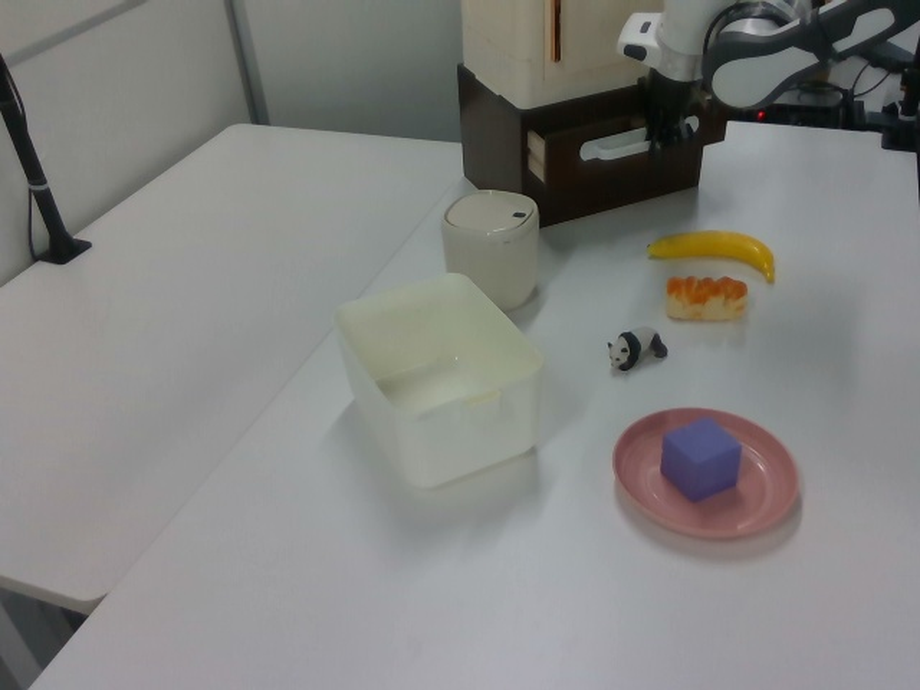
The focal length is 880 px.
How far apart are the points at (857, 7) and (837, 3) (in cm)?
2.6
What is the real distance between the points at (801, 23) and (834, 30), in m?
0.038
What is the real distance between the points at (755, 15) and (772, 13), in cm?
2.0
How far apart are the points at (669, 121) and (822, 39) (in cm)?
32.1
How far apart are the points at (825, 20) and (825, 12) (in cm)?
1.1
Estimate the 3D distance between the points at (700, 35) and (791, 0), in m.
0.112
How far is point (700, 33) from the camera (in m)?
1.107
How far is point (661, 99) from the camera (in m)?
1.226
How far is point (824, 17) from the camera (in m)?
0.950
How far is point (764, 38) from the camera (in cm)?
100.4
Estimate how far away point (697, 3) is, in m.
1.067
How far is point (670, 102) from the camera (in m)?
1.225
